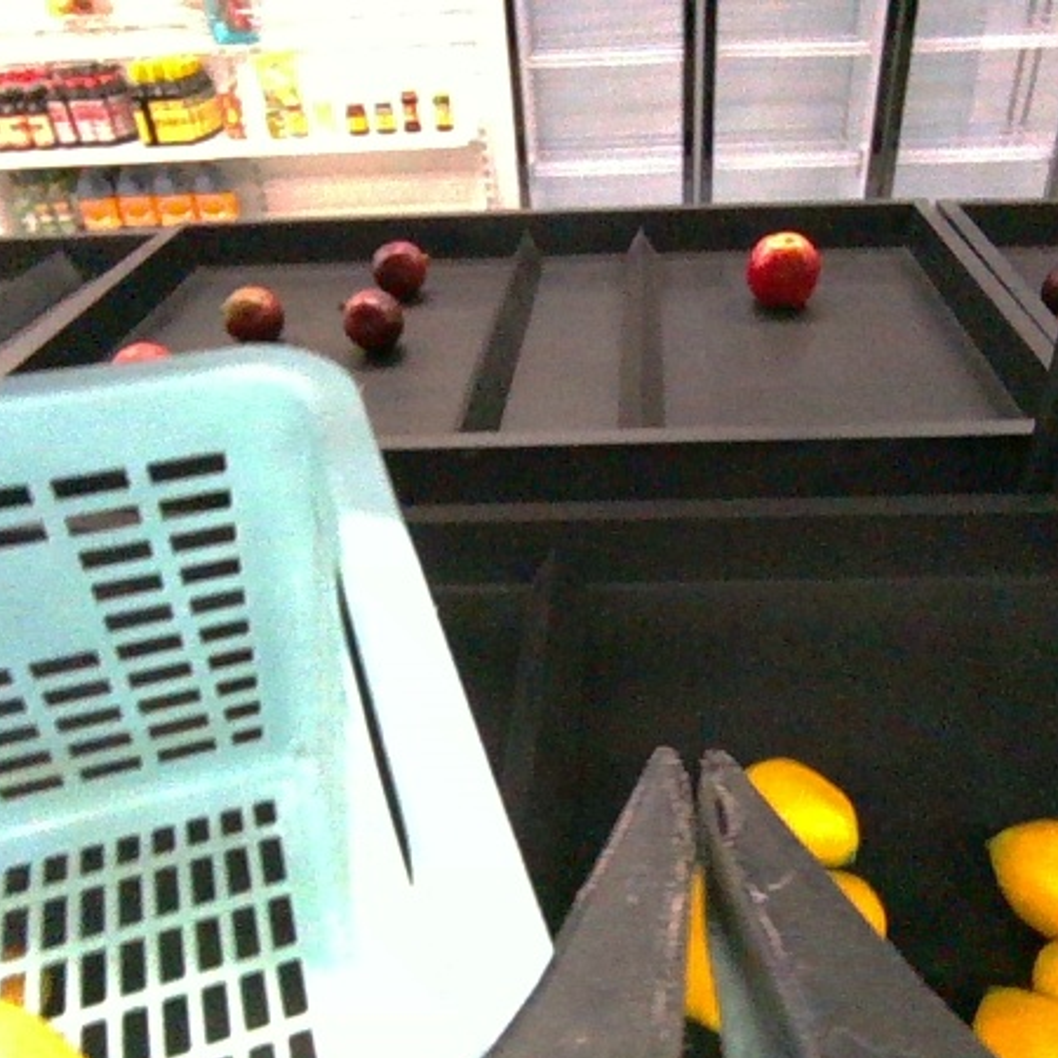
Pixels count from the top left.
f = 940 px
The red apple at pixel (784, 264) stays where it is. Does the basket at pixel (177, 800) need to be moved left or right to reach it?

right

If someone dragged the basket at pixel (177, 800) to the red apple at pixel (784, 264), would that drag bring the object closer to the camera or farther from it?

farther

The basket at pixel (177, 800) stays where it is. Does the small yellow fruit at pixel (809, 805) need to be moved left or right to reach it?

left

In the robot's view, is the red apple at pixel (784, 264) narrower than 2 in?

no

